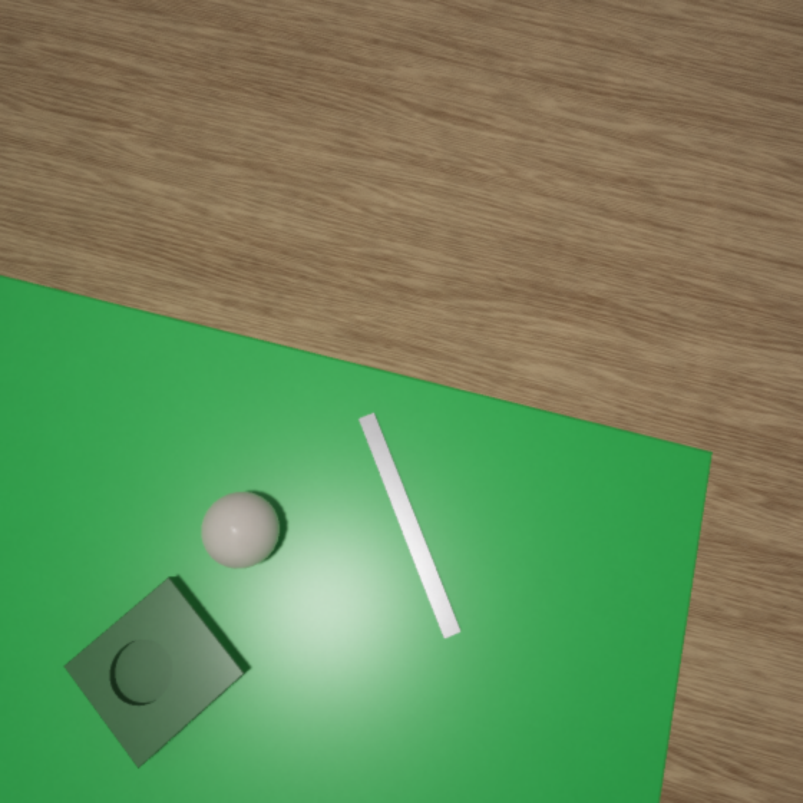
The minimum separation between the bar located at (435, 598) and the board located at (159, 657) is 10.1 centimetres.
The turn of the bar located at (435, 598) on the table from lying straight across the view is 68 degrees.
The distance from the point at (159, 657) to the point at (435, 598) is 14.6 centimetres.
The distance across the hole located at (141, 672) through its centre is 3.2 centimetres.
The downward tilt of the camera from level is 77 degrees.
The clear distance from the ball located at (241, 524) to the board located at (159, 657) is 2.4 centimetres.
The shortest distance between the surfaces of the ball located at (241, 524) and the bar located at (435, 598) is 6.1 centimetres.
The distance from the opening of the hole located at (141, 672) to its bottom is 0.7 centimetres.
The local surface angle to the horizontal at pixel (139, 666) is 0 degrees.
